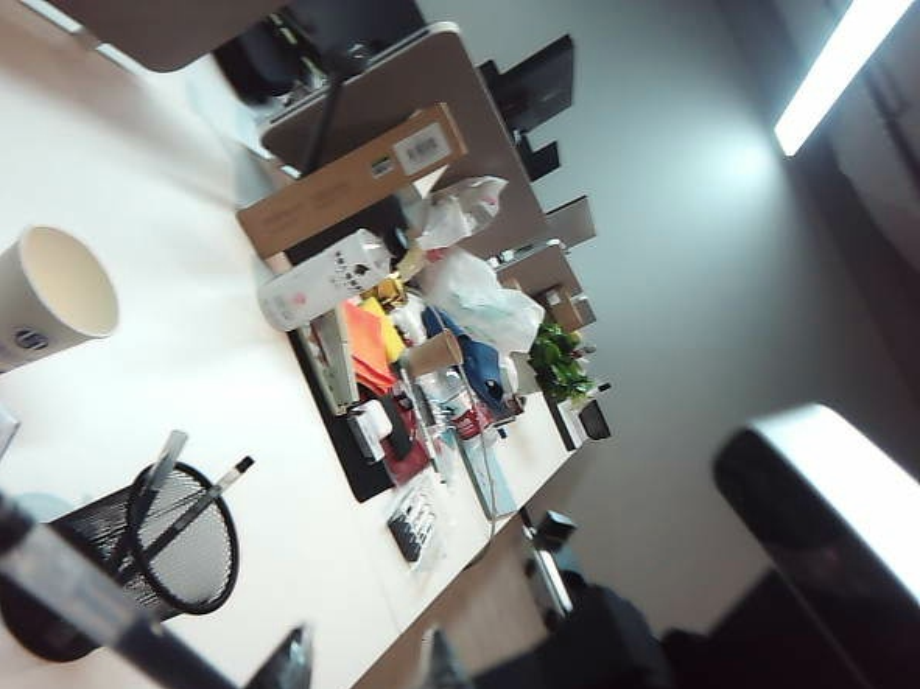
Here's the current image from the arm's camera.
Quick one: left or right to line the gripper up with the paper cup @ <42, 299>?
Left.
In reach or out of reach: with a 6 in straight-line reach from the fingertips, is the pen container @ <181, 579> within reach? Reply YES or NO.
NO.
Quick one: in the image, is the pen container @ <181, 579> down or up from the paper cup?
Down.
